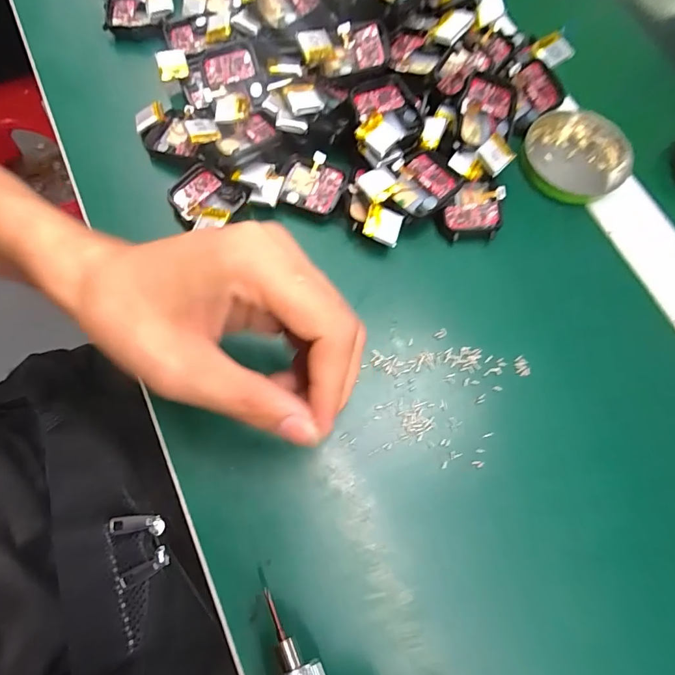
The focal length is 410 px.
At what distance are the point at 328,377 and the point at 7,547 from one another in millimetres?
304

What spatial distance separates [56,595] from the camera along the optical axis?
0.285 m

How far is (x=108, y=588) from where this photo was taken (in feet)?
0.903

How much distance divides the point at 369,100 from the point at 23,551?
399 mm

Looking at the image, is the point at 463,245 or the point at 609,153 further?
the point at 609,153

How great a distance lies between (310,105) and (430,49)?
89mm

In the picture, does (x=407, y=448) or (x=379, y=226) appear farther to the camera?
(x=379, y=226)

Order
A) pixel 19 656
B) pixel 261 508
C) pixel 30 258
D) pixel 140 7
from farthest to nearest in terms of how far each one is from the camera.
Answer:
pixel 140 7
pixel 19 656
pixel 261 508
pixel 30 258

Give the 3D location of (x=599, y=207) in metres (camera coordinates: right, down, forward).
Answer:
(0.165, -0.081, 0.286)

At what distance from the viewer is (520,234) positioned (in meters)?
0.277

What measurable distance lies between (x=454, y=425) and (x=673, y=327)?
0.489 ft

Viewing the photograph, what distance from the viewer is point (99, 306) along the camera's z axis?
0.148 metres

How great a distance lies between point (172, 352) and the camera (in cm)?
14.2

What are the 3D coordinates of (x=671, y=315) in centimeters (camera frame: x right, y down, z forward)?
(19.7, -1.1, 26.6)

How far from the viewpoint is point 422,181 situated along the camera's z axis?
26.4cm

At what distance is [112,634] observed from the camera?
26.0 centimetres

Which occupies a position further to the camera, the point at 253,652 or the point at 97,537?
the point at 97,537

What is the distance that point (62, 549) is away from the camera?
290 millimetres

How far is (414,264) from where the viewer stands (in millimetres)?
267

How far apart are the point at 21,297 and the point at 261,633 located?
2.348 feet

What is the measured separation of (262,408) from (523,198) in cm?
22.6

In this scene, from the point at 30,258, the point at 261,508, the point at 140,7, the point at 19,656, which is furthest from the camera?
the point at 140,7

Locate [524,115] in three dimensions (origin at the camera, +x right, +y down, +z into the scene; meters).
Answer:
(0.123, -0.146, 0.300)
